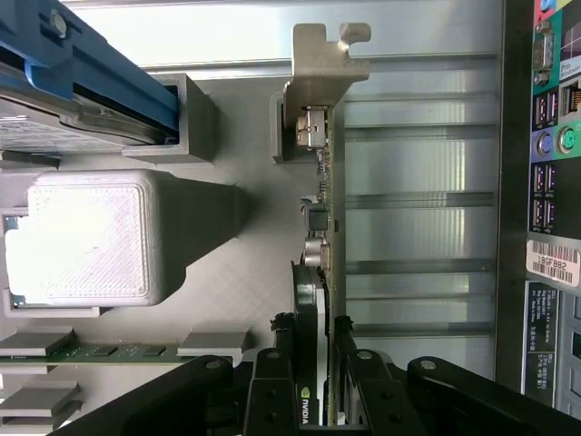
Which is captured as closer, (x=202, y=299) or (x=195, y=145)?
(x=195, y=145)

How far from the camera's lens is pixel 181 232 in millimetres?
85

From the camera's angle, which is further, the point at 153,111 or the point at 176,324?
the point at 176,324

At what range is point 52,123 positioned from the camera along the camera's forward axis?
116 mm

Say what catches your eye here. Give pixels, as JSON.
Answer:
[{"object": "pale metal bracket", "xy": [320, 86]}]

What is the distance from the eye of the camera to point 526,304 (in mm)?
197

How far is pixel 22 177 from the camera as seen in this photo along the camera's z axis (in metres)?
0.213

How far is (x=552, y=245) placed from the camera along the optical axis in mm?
175

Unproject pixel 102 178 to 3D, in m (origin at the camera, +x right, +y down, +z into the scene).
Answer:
(-0.037, -0.009, 0.071)

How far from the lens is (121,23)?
0.209m

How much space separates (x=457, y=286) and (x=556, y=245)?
5.7 centimetres

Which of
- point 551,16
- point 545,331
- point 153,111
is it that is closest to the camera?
point 153,111

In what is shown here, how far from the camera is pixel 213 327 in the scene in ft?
0.713

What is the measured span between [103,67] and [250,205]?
0.115 m

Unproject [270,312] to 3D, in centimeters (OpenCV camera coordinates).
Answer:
(-1.1, 5.4, 21.6)

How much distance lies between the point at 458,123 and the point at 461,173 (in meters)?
0.029

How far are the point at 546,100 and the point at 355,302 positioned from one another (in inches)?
5.78

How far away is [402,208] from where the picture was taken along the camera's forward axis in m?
0.212
